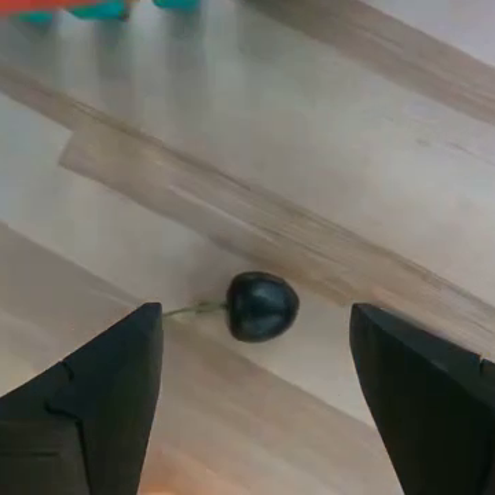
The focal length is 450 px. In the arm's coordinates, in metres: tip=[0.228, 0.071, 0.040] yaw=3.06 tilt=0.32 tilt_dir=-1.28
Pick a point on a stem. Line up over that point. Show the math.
Stem: at (197, 310)
Spot straight below the gripper: (271, 294)
Offset right in the picture ≈ -0.027 m
Offset up in the picture ≈ -0.007 m
Picture right, in the arm's axes = (cos(yaw), sin(yaw)) = (cos(3.06), sin(3.06)) = (-0.997, 0.082)
Picture up, in the arm's axes = (-sin(yaw), cos(yaw)) = (-0.082, -0.997)
Move = offset right × picture right + offset up × picture up = -0.027 × (-0.997, 0.082) + (-0.007) × (-0.082, -0.997) = (0.027, 0.005) m
Target = tip + move = (0.228, 0.071) + (0.027, 0.005) = (0.255, 0.076) m
Length of the move = √(0.027² + 0.005²) = 0.027 m
Lined up already (within 0.02 m)? 0.027 ≥ 0.02, so no
